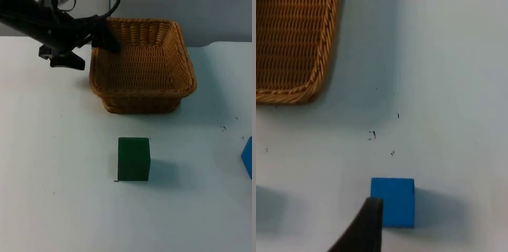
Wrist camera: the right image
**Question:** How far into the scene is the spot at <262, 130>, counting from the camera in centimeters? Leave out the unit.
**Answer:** 46.2

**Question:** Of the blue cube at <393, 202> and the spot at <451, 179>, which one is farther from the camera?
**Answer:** spot at <451, 179>

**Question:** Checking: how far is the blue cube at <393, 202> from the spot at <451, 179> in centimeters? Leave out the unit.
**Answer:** 9.3

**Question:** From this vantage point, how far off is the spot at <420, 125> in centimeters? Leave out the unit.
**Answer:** 43.4

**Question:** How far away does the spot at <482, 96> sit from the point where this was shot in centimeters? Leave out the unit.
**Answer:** 43.9

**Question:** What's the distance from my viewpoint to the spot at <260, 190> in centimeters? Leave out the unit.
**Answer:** 42.7

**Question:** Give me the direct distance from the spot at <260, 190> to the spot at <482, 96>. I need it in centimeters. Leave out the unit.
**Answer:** 32.2

